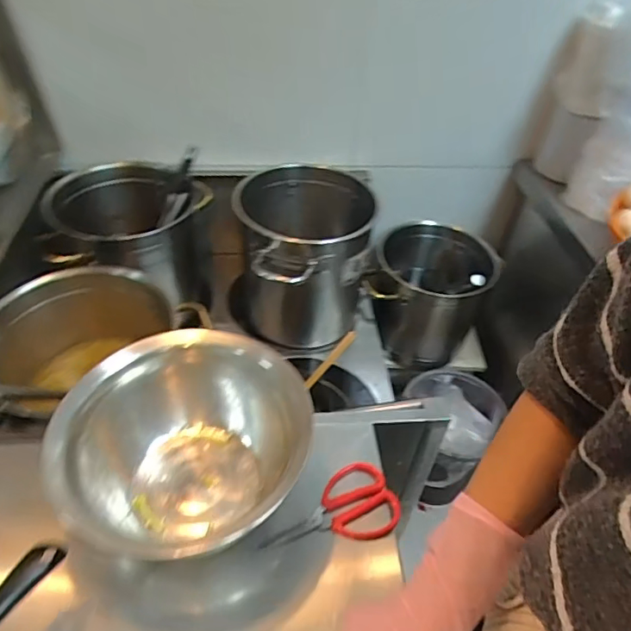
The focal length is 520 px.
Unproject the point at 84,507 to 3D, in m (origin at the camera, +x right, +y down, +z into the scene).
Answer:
(-0.211, 0.175, 0.471)

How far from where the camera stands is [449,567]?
1.240 ft

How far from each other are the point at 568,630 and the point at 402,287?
3.469 feet

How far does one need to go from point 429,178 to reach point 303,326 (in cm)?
50.8

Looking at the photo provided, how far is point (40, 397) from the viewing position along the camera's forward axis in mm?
782

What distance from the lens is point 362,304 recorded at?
1.339 m

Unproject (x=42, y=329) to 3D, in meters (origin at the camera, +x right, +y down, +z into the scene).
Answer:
(-0.482, 0.025, 0.912)

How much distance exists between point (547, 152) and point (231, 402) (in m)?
1.094

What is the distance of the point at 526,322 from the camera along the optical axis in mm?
1474

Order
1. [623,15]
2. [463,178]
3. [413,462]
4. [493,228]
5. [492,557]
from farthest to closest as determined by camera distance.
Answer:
[493,228] > [463,178] > [623,15] > [413,462] > [492,557]

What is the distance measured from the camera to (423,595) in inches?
14.72

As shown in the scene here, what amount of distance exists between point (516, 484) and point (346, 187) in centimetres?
92.1

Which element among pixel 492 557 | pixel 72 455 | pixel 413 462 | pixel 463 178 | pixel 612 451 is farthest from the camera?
pixel 463 178

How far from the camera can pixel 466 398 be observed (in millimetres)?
1421

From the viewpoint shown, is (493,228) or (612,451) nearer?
(612,451)

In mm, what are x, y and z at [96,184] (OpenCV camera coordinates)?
(-518, -310, 1220)

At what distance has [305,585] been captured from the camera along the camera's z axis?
68.6cm

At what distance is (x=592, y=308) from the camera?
13.82 inches

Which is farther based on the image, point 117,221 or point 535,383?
point 117,221

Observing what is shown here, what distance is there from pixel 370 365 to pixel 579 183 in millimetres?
699

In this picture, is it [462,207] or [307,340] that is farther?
[462,207]

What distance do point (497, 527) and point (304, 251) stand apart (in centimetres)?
70.3

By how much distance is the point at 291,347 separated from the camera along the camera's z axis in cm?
119.4
